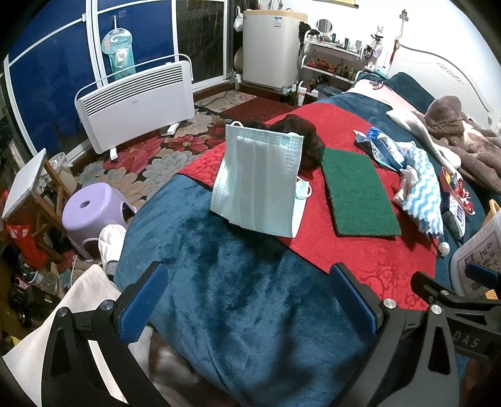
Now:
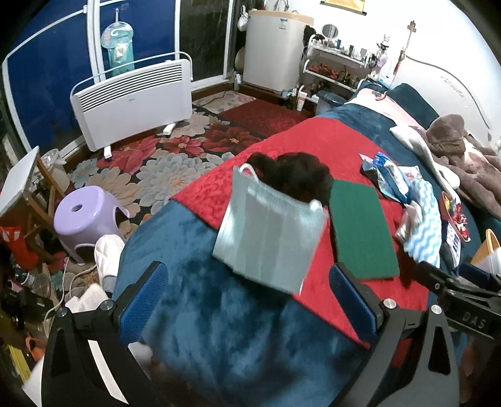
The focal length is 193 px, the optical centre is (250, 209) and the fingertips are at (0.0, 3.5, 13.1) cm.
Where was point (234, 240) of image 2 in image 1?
[229, 192]
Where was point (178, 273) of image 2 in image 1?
[178, 231]
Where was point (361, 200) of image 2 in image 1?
[355, 165]
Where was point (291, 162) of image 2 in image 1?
[281, 123]
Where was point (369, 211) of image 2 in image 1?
[364, 174]
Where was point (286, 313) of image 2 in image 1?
[284, 264]
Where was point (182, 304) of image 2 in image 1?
[180, 261]
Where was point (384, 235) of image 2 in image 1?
[382, 197]
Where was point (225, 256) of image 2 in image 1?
[221, 209]
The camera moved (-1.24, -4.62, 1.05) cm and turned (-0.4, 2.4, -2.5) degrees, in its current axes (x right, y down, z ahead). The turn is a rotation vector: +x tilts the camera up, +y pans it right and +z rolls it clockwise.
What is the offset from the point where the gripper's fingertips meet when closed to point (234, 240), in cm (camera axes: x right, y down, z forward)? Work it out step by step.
Same point in image 1: (229, 192)
Lens distortion: small
Corrected for the turn = (229, 192) rotated by (0.4, -2.4, 2.5) degrees = (222, 189)
Disparity in y = 189 - 240 = -51 px
Pixels from centre = 189 - 209 = -20 px
Depth = (focal length · move down - pixels from centre · move ahead) / disparity = (193 · (-4.62) - (-20) · 1.05) / (-51) = (-891.66 - (-21)) / (-51) = -870.66 / (-51) = 17.1 cm
Right of the camera = (x - centre x) · depth / focal length = (234 - 250) · 17.1 / 193 = -1.4 cm
Down from the camera = (y - centre y) · depth / focal length = (240 - 209) · 17.1 / 193 = 2.7 cm
From the fingertips = (right, down, depth) - fingertips = (-1.4, 2.7, 17.1) - (0.0, 3.5, 13.1) = (-1.4, -0.8, 4.0) cm
Would closing now pinch that exact spot? no
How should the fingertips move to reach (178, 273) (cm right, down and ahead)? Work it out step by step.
Same point in image 1: (178, 231)
Lens distortion: too large to triangulate
Depth by eye ≈ 18.0 cm
Right of the camera ≈ -7.3 cm
Down from the camera ≈ 6.5 cm
From the fingertips = (right, down, depth) - fingertips = (-7.3, 6.5, 18.0) - (0.0, 3.5, 13.1) = (-7.3, 3.0, 4.9) cm
Would closing now pinch that exact spot? no
